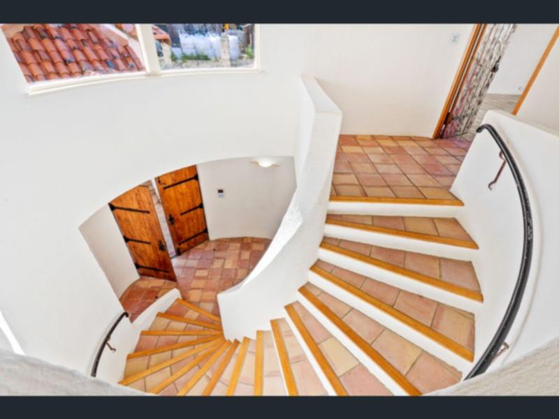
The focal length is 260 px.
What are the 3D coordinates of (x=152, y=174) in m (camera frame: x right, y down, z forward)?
(-1.65, -0.46, 3.42)

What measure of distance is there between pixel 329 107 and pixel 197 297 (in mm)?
4002

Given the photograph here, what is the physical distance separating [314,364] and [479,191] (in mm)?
1997

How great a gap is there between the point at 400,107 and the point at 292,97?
161 centimetres

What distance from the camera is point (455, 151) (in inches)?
144

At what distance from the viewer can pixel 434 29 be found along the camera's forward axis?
3314mm

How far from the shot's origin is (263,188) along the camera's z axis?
5.53 metres

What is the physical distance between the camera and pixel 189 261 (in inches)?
218

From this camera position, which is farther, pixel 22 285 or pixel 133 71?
pixel 133 71

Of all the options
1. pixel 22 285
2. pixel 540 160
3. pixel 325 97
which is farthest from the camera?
pixel 325 97

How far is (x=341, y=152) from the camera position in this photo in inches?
140

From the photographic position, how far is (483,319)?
181 cm

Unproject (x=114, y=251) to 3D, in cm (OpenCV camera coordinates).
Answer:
(-285, 73, 455)

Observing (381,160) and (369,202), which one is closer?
(369,202)

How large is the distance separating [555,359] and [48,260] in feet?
10.4

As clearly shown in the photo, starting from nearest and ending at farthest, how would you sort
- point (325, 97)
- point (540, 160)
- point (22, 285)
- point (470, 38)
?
point (540, 160) → point (22, 285) → point (325, 97) → point (470, 38)

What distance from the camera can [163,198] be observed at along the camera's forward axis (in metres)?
5.01

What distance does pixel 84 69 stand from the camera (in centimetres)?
253

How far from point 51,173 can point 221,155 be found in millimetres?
2045

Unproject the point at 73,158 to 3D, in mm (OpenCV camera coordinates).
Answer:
(-1934, -483, 2480)

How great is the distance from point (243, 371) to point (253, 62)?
3.59 meters

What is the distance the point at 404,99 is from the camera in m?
3.79

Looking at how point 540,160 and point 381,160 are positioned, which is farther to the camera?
point 381,160
